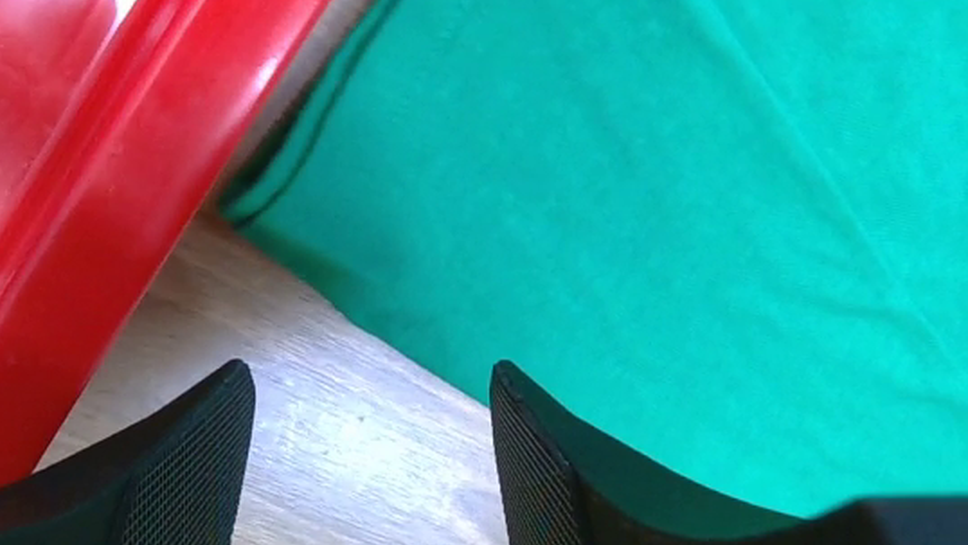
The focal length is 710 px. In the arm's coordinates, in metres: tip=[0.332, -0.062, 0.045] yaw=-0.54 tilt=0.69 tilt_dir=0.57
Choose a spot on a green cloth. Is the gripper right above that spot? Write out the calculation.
Green cloth: at (634, 148)
Where the gripper would land: (328, 333)
Offset right in the image ≈ 0.086 m
Offset up in the image ≈ 0.045 m
Image right, in the arm's axes = (cos(yaw), sin(yaw)) = (cos(-0.54), sin(-0.54)) = (0.858, -0.514)
Image up, in the arm's axes = (-sin(yaw), cos(yaw)) = (0.514, 0.858)
Move = offset right × image right + offset up × image up = 0.086 × (0.858, -0.514) + 0.045 × (0.514, 0.858) = (0.097, -0.006) m
New position = tip + move = (0.332, -0.062) + (0.097, -0.006) = (0.429, -0.068) m
Distance to move = √(0.097² + (-0.006)²) = 0.097 m
Lined up (within 0.02 m)? 0.097 ≥ 0.02, so no
